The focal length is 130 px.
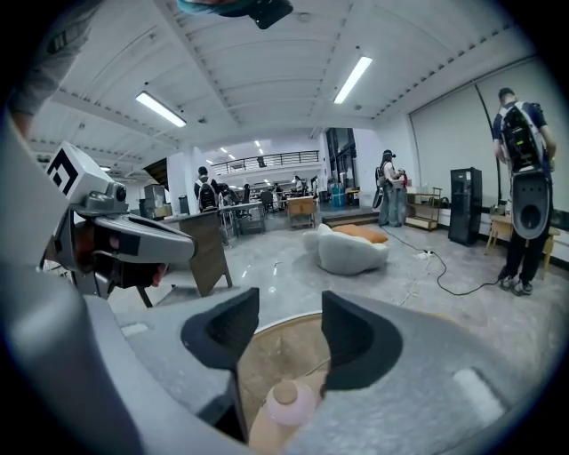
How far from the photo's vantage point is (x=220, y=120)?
254.1 centimetres

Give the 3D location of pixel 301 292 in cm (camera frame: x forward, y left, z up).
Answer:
(107.4, -11.9, -60.5)

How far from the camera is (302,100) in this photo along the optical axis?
2.363m

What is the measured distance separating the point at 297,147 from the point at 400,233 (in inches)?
242.31

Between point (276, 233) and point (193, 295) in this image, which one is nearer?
point (193, 295)

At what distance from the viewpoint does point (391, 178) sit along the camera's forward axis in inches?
91.36

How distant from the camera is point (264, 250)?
7.332 ft

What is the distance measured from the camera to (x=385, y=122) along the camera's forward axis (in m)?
2.690

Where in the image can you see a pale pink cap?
[284,403]

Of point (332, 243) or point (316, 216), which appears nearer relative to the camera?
point (332, 243)

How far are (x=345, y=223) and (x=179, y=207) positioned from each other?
15.725 feet

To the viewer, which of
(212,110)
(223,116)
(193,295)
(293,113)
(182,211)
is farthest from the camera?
(182,211)

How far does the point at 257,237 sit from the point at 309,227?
140.1cm

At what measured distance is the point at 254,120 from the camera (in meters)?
2.943

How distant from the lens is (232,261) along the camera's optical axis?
1879 mm

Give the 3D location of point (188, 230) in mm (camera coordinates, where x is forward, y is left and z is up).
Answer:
(746, 643, -48)

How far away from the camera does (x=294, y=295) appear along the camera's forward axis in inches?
41.52

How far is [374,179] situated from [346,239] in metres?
4.009
